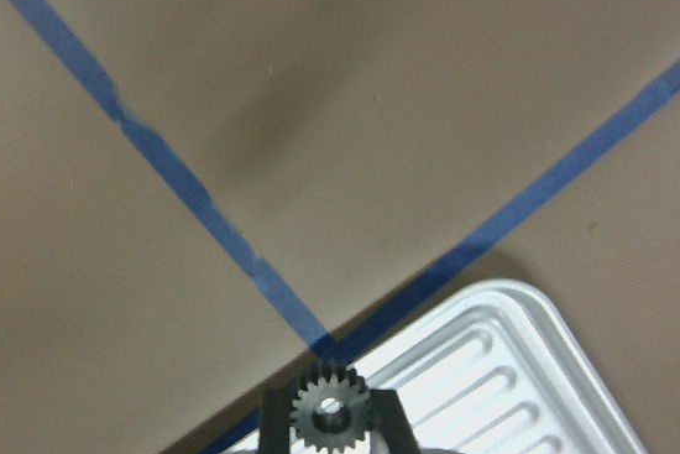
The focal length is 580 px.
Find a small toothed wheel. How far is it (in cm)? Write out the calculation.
Pixel: (331, 416)
Endpoints: (331, 363), (331, 453)
Size in pixels = 453 − 363 = 90 px
Actual size ≈ 2.2 cm
Distance from the camera = focal length × actual size ÷ size in pixels = 580 × 2.2 ÷ 90 = 14.2 cm
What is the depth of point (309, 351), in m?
0.235
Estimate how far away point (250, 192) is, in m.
0.220
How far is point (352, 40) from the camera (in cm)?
21.0
